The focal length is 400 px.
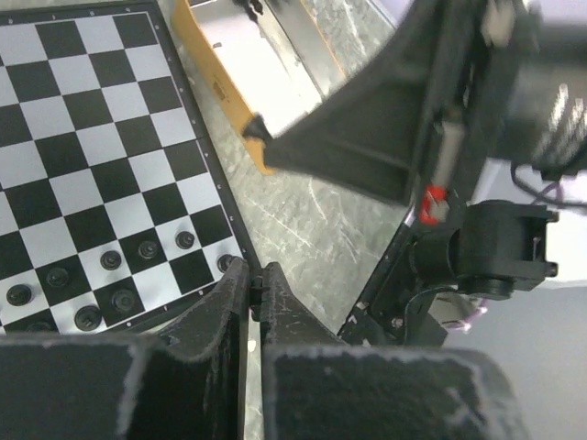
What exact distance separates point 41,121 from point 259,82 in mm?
210

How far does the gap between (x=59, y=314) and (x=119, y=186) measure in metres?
0.111

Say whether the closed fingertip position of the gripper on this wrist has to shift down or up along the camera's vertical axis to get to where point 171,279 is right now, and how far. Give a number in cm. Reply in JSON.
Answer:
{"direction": "down", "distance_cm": 3.2}

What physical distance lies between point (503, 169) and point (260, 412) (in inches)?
23.92

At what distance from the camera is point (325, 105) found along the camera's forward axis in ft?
0.608

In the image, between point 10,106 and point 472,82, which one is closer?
point 472,82

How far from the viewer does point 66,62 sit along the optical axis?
0.321 m

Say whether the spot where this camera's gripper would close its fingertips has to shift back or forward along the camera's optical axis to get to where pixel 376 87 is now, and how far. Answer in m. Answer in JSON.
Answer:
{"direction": "forward", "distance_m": 0.019}

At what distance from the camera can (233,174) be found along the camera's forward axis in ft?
1.281

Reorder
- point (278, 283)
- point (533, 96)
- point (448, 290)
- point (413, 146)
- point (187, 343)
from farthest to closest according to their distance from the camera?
point (448, 290) > point (413, 146) > point (533, 96) > point (278, 283) > point (187, 343)

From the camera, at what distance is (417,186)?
0.597ft

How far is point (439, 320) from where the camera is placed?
0.479 meters

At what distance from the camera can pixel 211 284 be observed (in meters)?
0.347

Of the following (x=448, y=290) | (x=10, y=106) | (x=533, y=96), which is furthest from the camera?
(x=448, y=290)

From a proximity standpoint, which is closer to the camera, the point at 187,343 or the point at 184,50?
the point at 187,343

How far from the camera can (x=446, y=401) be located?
0.031 metres

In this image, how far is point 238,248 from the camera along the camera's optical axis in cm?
36.4

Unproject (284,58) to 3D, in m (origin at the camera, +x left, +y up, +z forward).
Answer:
(0.010, 0.179, 0.438)

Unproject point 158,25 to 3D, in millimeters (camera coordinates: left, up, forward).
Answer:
(126, 182, 363)

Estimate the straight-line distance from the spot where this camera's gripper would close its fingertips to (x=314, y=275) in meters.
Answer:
0.270

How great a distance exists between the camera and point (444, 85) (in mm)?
148

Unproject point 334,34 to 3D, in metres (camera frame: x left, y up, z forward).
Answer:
(-0.049, 0.223, 0.477)

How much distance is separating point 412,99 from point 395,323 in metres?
0.324

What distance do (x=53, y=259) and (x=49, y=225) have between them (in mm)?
27

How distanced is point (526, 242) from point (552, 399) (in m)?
0.333

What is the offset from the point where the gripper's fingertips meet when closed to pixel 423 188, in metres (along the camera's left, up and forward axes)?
(-0.070, 0.032, 0.028)
